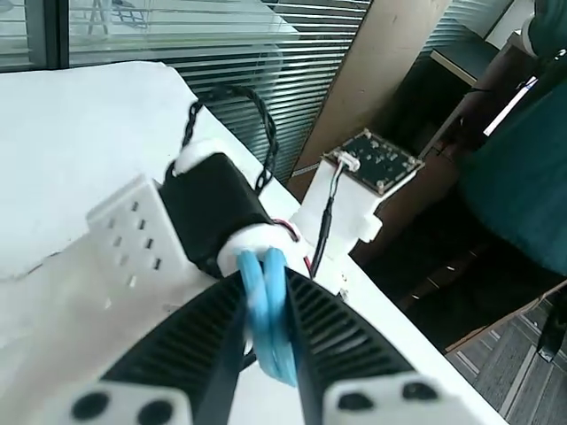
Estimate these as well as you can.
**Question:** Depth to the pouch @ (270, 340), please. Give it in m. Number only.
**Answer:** 0.12

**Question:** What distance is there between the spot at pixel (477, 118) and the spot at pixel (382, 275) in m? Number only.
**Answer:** 0.56

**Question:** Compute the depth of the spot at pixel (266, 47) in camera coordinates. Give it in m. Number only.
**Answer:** 0.93

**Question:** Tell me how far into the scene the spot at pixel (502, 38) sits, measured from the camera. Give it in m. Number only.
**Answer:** 1.69

